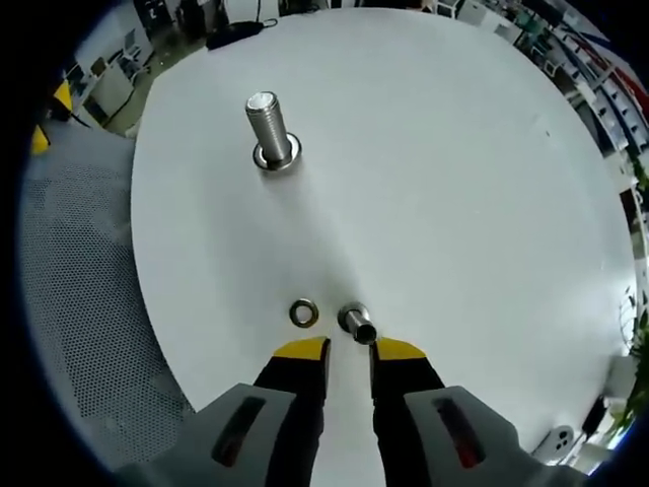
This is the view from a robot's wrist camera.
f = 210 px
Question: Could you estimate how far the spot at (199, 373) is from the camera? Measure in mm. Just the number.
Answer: 116

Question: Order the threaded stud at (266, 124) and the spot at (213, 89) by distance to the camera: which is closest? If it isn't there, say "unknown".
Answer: threaded stud at (266, 124)

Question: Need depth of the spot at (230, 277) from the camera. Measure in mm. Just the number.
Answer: 134

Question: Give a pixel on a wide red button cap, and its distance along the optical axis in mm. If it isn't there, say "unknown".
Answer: unknown

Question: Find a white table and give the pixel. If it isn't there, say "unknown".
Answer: (436, 183)

